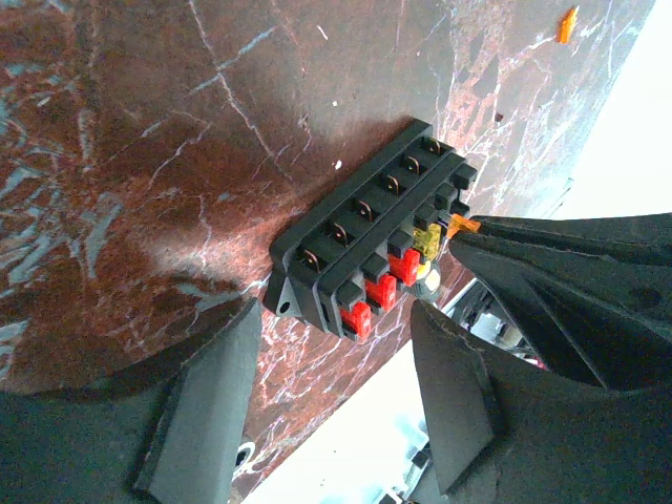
Input: distance from camera to the surface at (156, 397)?
Output: around 6.6 cm
Input: Depth reading at the surface at (69, 64)?
Output: around 7.5 cm
Input: How far do you reckon the surface at (358, 393) is from the surface at (35, 243)?
Output: around 27.0 cm
Input: Tell me how far into the scene the surface at (204, 366) sits, measured from the camera.
Output: around 8.7 cm
Input: Where along the depth axis is the surface at (358, 393), counting from the camera?
Output: around 31.9 cm
